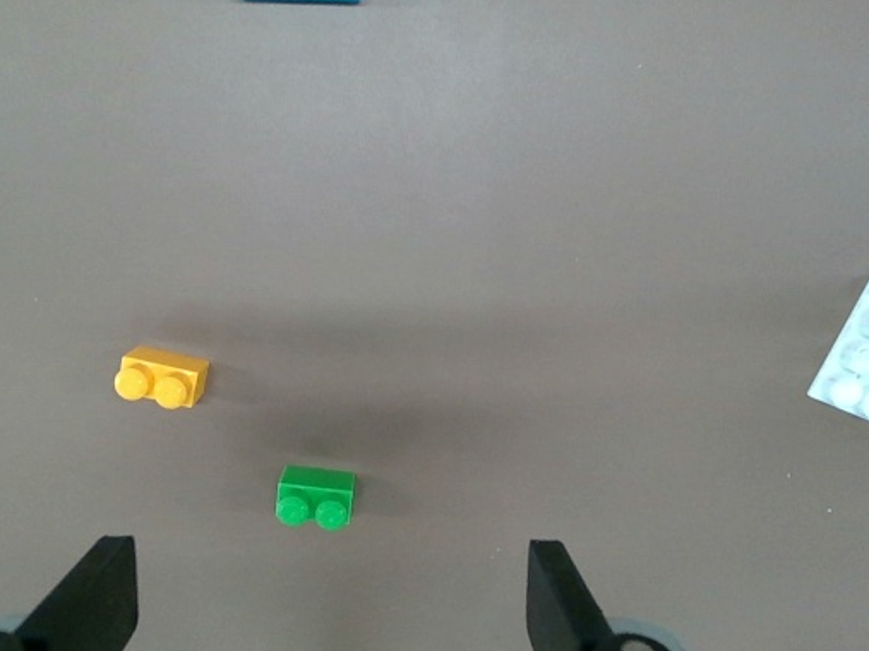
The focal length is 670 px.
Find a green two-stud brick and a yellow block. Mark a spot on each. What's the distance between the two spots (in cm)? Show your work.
Green two-stud brick: pixel (316, 494), depth: about 55.0 cm
Yellow block: pixel (168, 377), depth: about 52.1 cm
Gap across the image: about 15.1 cm
Depth gap = 55.0 - 52.1 = 2.9 cm
Total distance = sqrt(gap across the image^2 + depth gap^2) = sqrt(15.1^2 + 2.9^2) = 15.4 cm
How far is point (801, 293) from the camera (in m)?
0.559
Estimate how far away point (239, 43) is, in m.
0.522
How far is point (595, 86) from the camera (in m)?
0.528
